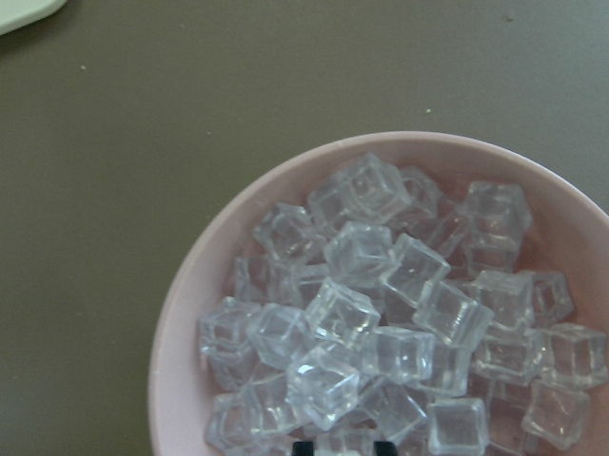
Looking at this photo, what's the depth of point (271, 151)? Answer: approx. 27.9 cm
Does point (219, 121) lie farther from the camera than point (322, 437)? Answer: yes
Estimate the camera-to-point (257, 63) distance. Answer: approx. 28.7 cm
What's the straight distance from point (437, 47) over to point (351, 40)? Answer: approx. 5.5 cm
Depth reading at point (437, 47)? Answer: approx. 28.2 cm
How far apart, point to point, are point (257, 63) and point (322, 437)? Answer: approx. 22.5 cm
